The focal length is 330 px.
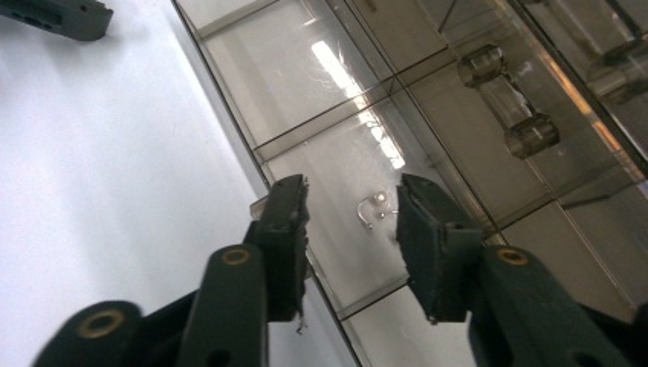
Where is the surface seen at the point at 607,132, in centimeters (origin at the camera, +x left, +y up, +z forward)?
(-6.7, 1.2, 7.7)

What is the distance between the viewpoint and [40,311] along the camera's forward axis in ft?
0.454

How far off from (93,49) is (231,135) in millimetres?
86

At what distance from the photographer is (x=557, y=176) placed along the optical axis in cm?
9.9

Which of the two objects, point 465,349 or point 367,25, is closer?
point 465,349

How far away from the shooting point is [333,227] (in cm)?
14.3

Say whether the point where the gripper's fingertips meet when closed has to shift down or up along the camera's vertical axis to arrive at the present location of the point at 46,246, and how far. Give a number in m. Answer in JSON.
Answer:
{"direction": "down", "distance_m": 0.021}

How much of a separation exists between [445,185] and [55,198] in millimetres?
174

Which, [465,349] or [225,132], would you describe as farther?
[225,132]

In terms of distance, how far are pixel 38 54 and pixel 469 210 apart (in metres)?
0.220

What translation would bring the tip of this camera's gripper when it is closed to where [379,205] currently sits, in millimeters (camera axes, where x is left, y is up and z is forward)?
(-16, -3, 32)

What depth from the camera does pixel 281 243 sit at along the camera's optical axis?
2.69 inches

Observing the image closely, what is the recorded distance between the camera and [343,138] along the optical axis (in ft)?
0.495

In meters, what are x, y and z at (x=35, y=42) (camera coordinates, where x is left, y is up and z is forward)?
(0.145, 0.071, 0.167)

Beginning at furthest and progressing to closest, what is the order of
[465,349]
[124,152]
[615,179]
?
[124,152]
[465,349]
[615,179]

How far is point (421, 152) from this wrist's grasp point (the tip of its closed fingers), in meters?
0.054

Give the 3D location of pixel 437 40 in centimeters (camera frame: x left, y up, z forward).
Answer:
(-5.5, 6.9, 15.9)

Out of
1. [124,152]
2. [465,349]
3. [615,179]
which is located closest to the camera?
[615,179]

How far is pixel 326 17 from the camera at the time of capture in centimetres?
16.5

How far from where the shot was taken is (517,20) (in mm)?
87

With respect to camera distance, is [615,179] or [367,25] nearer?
[615,179]

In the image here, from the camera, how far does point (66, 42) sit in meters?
0.167

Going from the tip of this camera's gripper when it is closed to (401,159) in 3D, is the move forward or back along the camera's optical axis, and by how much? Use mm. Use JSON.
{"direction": "forward", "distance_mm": 36}

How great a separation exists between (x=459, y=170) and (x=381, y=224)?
0.138 ft

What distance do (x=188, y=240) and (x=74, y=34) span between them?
4.44 inches

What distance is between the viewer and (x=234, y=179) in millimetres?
148

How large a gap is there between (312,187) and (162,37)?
109 millimetres
